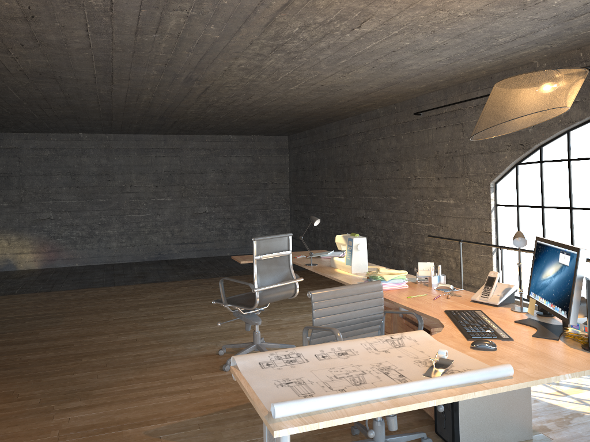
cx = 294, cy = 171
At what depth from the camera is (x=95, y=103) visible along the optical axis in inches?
259

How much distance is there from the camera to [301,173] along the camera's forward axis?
10.7 m

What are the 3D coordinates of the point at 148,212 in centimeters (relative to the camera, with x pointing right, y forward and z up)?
(-300, 1041, -84)

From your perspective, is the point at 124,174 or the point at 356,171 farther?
the point at 124,174

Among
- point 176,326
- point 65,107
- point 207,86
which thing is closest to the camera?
point 176,326

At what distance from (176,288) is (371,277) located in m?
4.46

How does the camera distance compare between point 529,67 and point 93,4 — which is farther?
point 529,67

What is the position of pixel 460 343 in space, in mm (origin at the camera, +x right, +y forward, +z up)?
(684, 2100, -710)

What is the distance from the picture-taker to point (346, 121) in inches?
339

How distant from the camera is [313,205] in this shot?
10073 millimetres

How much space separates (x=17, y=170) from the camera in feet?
31.6

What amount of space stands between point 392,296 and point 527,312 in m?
0.74

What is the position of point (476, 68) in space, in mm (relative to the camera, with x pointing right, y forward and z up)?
(1790, 5007, 1020)

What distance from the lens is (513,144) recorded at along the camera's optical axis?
16.6 ft

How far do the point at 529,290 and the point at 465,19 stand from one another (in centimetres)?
191

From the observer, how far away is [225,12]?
10.7ft

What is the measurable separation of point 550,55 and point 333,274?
9.25 ft

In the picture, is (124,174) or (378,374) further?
(124,174)

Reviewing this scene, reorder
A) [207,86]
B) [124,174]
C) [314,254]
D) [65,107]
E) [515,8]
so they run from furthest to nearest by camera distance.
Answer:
[124,174] → [65,107] → [207,86] → [314,254] → [515,8]

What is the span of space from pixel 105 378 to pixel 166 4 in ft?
8.92

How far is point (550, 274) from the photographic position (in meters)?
2.28

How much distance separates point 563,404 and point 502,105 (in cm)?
213

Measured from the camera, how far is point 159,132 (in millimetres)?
10066
